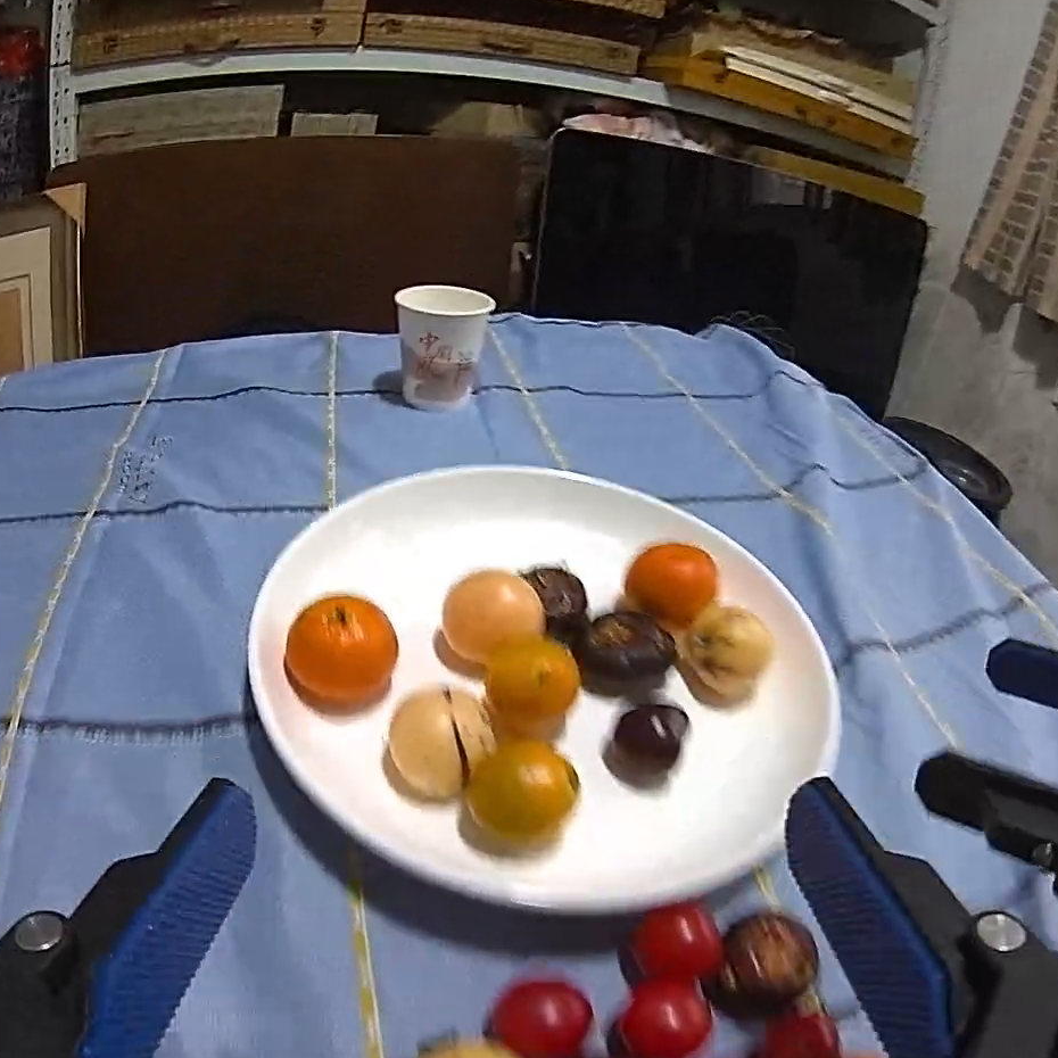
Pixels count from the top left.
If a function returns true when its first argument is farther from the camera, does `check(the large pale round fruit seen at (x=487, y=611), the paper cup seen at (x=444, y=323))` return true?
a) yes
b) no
b
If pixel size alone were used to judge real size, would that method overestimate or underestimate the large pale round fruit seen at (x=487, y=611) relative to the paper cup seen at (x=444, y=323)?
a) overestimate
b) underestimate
a
